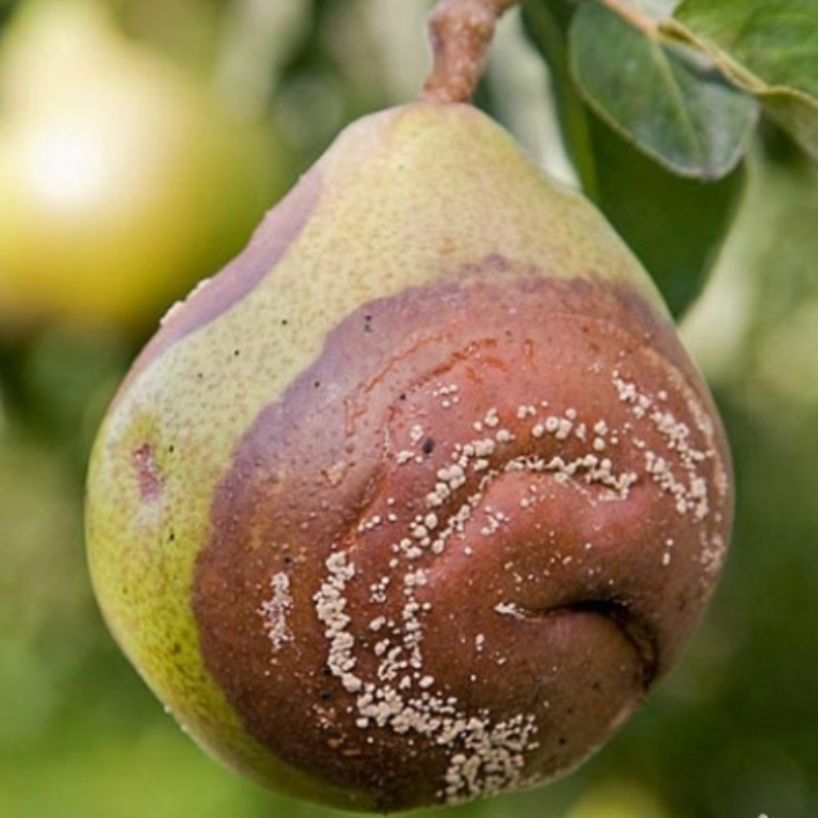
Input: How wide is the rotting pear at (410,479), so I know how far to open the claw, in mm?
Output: I'd say 74 mm.
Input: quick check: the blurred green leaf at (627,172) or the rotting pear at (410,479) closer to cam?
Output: That's the rotting pear.
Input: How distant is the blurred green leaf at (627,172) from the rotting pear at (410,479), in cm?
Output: Straight line: 11.6 cm.
